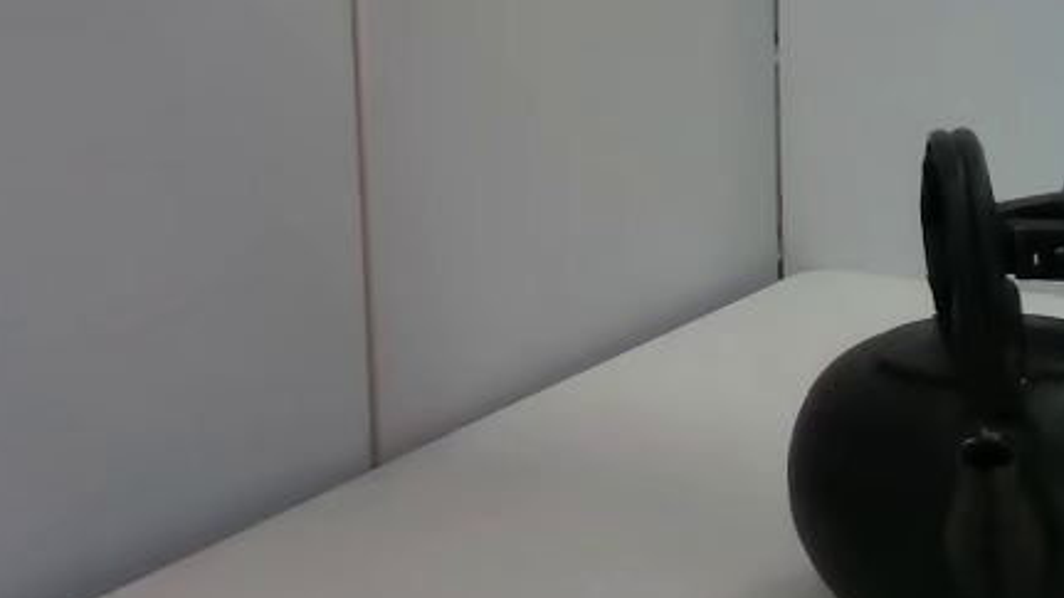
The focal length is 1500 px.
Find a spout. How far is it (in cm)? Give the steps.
Pixel: (993, 539)
Endpoints: (946, 522), (1040, 522)
Size in pixels = 1040 - 946 = 94 px
Actual size: about 2.5 cm
Depth = focal length * actual size / size in pixels = 1500 * 2.5 / 94 = 39.9 cm
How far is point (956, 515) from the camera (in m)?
0.431
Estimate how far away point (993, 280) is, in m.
0.436
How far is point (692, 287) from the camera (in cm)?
90.7
